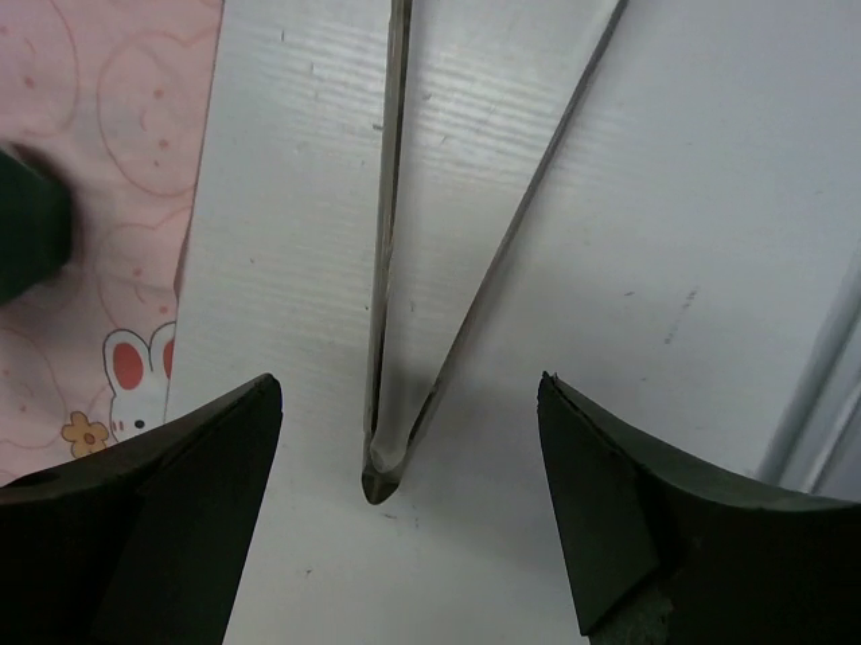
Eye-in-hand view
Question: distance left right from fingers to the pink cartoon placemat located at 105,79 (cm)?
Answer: With respect to the gripper tips, the lateral displacement of the pink cartoon placemat located at 105,79 is 13.0 centimetres to the left.

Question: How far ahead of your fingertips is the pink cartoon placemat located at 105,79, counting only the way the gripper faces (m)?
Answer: Along the tool axis, the pink cartoon placemat located at 105,79 sits beyond the tool tip by 0.135 metres.

